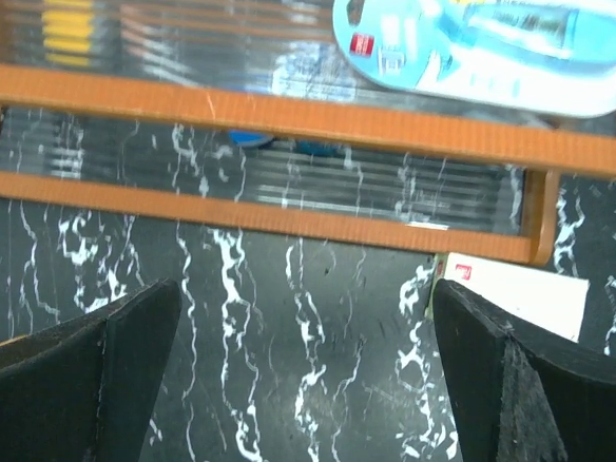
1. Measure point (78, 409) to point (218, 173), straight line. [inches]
Going straight from point (78, 409) to point (218, 173) covers 12.8 inches.
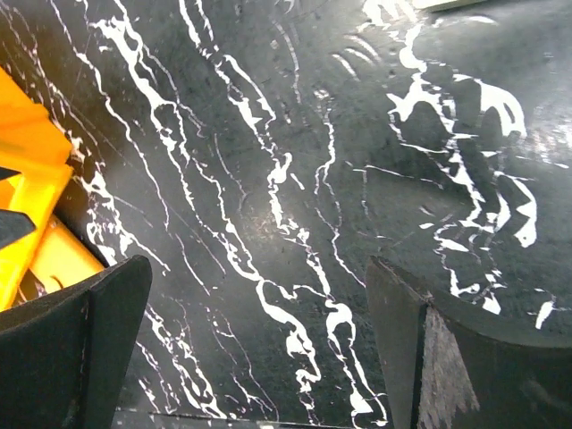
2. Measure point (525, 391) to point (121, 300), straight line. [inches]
Going straight from point (525, 391) to point (121, 300) covers 4.3 inches.
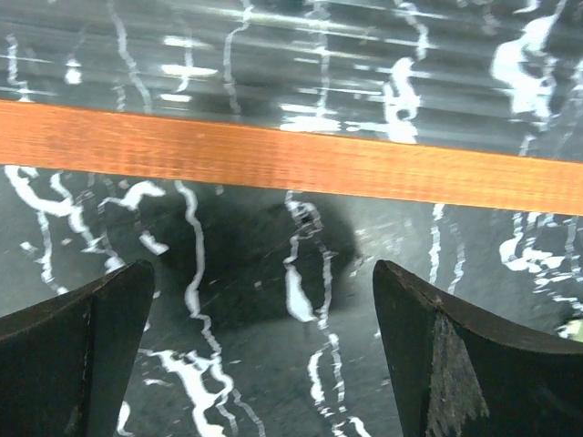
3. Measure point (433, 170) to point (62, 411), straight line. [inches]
Going straight from point (433, 170) to point (62, 411) covers 5.9 inches.
